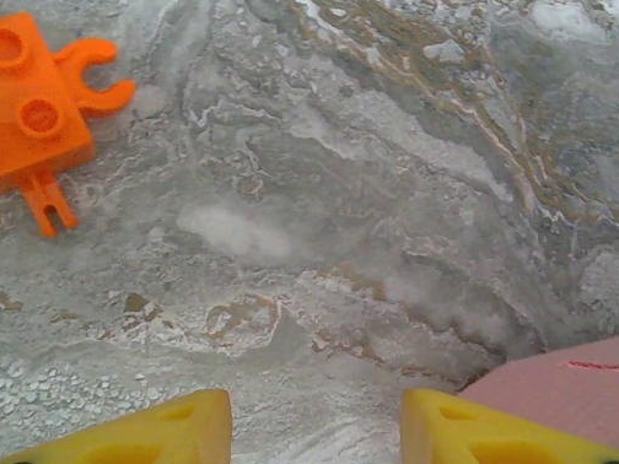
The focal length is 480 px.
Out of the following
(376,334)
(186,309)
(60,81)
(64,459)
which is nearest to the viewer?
(64,459)

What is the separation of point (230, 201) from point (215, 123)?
0.023 m

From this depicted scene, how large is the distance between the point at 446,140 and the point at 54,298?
13.1 centimetres

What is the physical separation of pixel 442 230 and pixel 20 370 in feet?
0.430

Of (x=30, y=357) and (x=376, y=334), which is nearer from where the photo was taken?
(x=30, y=357)

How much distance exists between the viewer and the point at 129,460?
0.234 ft

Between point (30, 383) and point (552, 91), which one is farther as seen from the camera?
point (552, 91)

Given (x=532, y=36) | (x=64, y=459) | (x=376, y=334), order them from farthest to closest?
(x=532, y=36)
(x=376, y=334)
(x=64, y=459)

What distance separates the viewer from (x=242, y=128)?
14.2 centimetres

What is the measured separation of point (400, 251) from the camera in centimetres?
15.8

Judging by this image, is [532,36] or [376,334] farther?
[532,36]

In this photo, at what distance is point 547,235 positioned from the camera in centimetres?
18.1

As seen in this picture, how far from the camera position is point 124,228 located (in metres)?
0.129

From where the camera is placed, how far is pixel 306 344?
0.145 metres

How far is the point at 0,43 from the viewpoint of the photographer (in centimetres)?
10.3

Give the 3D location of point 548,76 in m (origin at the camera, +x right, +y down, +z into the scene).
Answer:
(0.092, -0.060, 0.186)

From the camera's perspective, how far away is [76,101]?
112 mm

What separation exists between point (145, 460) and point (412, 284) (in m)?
0.107

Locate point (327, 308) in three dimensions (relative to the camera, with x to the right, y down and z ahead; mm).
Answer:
(5, 24, 148)

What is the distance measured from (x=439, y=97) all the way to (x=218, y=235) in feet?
0.296

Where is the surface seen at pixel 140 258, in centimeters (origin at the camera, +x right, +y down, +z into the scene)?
(-4.6, 0.7, 13.0)

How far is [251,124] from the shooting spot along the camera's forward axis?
5.61 inches

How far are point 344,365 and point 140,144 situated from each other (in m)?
0.088
